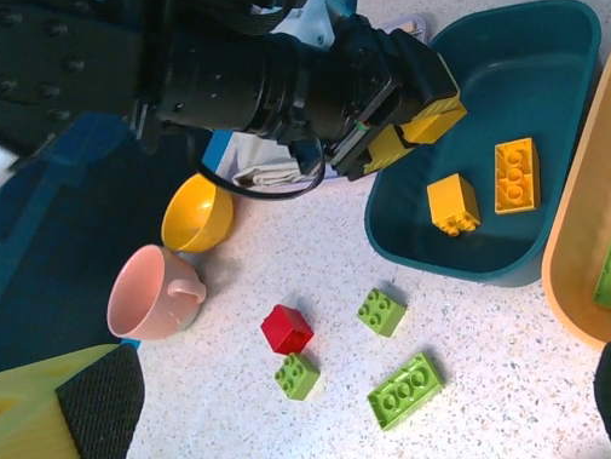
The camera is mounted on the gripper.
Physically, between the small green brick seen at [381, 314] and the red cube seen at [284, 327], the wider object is the red cube.
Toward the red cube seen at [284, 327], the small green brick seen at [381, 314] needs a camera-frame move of 93 millimeters left, 26 millimeters down and 48 millimeters forward.
